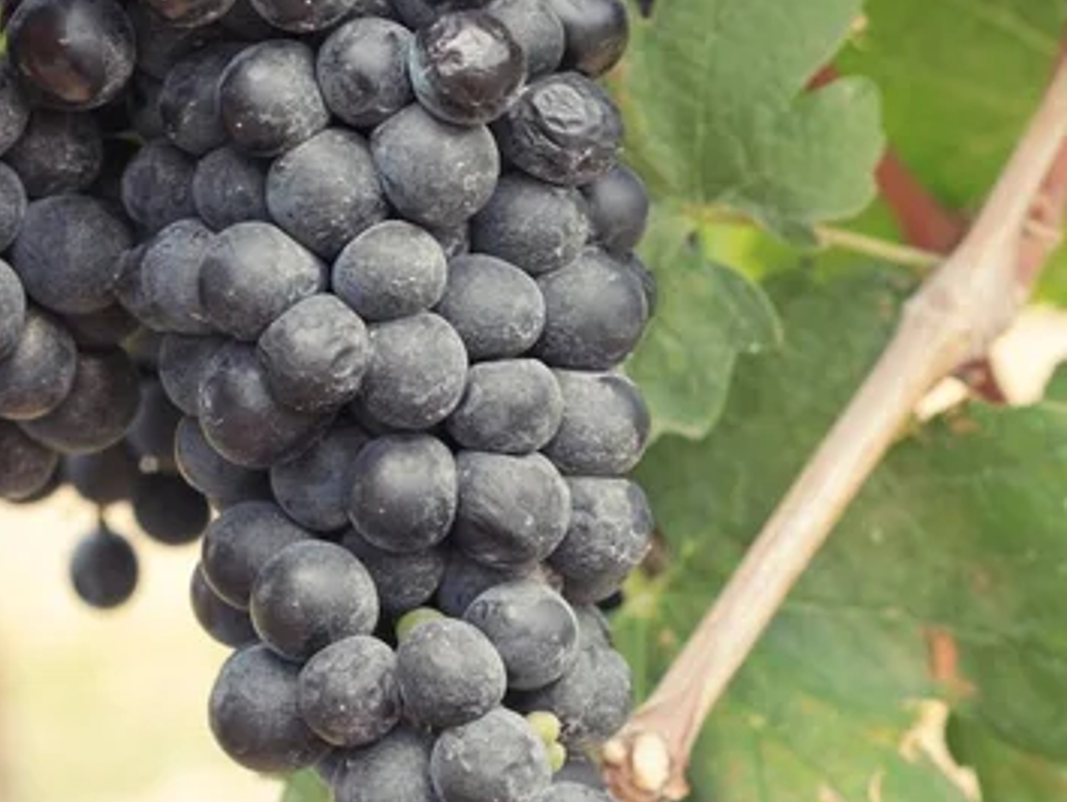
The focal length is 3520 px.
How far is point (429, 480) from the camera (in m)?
0.355
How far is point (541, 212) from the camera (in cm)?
36.6
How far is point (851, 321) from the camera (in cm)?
48.7
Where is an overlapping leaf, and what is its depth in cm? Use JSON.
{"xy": [727, 67], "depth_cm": 47.0}
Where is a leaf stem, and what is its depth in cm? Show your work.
Position in the image: (875, 248)
Edge pixels: (818, 230), (935, 263)
Span in the image = sqrt((935 - 818)^2 + (263 - 230)^2) = 122 px
Physical span ≈ 1.7 cm
Distance = focal length * physical span / span in the image = 3520 * 1.7 / 122 = 49.0 cm
